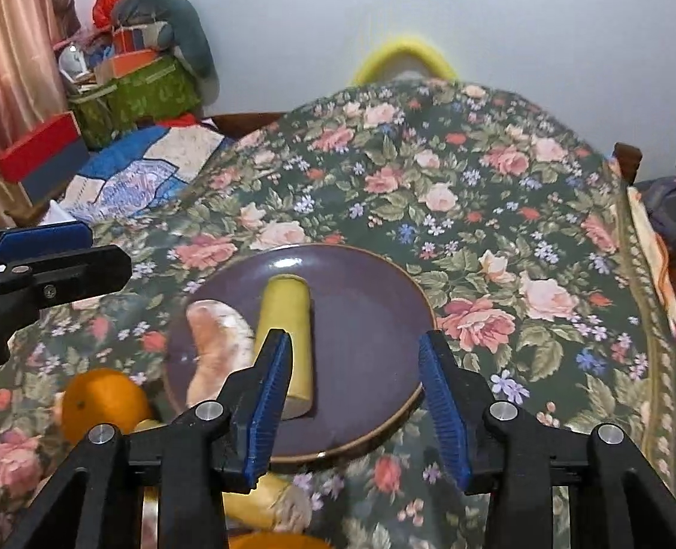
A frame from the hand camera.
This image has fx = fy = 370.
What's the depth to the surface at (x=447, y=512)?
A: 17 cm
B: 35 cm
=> A
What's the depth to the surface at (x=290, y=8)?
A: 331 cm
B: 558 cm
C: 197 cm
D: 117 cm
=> D
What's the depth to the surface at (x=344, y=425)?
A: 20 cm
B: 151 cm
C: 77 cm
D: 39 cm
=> A
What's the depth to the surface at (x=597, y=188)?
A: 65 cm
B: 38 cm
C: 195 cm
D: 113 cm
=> B
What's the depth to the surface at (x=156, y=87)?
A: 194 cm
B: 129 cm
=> B
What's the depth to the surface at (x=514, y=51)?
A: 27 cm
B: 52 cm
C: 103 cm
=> C
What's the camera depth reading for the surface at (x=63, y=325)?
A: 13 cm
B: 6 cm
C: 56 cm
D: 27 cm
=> D
